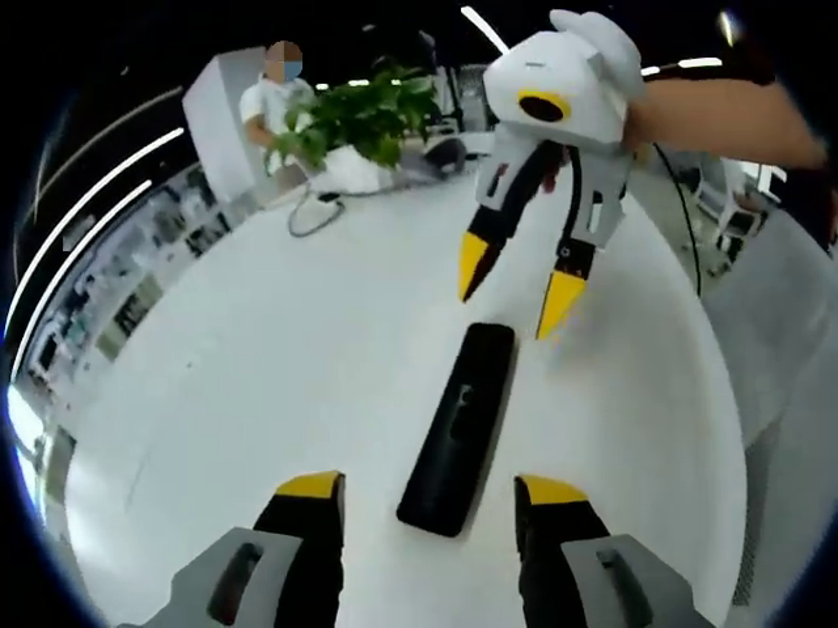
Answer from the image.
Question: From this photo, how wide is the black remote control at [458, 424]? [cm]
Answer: 4.2 centimetres

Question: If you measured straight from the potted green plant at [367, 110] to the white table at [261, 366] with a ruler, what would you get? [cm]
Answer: 45.3 centimetres

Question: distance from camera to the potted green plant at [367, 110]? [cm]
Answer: 36.7 centimetres

